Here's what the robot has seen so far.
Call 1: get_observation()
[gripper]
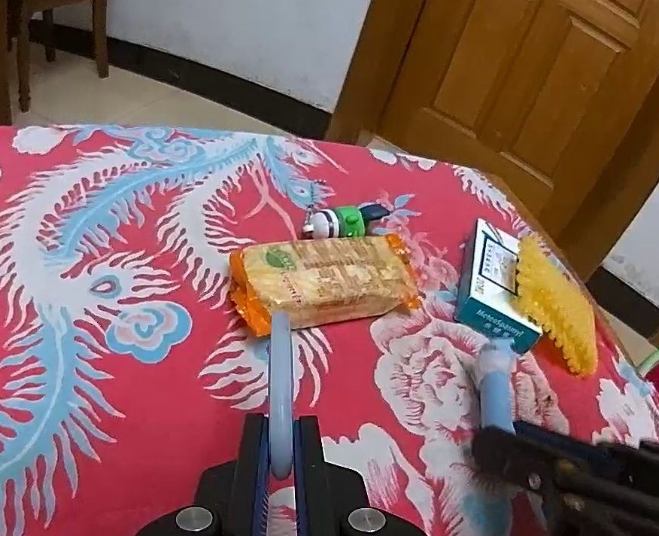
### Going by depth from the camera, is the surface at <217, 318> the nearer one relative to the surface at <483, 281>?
yes

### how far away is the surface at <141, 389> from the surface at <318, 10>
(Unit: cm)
~139.9 cm

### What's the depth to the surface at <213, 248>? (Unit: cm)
~23.8 cm

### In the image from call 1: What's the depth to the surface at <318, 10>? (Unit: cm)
~128.3 cm

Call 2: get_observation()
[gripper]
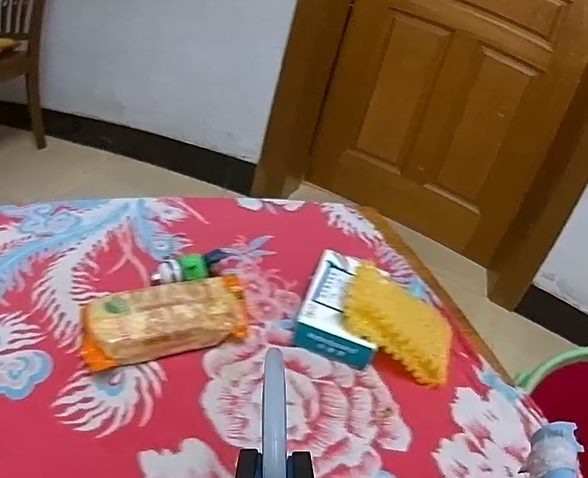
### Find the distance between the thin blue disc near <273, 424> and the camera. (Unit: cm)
~11.7 cm

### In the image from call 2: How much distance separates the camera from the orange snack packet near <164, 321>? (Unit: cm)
~23.5 cm

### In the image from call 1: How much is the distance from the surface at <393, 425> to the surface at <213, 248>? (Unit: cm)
~12.7 cm

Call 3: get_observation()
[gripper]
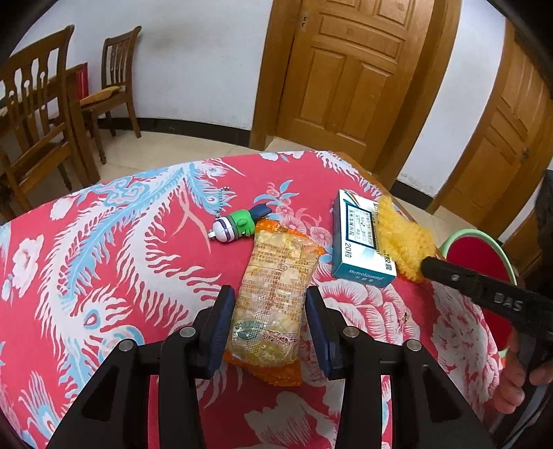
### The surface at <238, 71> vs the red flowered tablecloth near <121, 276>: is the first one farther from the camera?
yes

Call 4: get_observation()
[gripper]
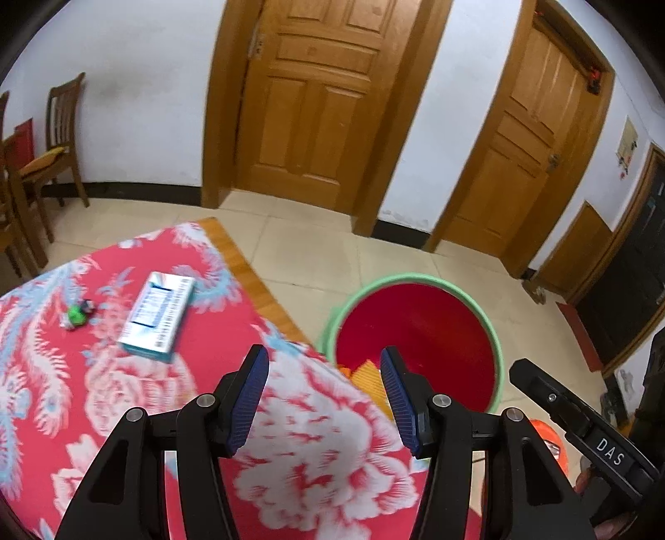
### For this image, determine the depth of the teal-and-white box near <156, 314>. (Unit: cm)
~19.3 cm

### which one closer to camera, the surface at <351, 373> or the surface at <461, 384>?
the surface at <461, 384>

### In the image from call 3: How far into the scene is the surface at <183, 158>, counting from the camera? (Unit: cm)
~118.1 cm

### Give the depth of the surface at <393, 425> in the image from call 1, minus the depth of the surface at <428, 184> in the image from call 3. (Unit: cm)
-93.9 cm

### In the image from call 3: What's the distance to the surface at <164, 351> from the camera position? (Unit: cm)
~6.5 cm

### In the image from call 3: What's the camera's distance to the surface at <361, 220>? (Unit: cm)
~17.6 cm

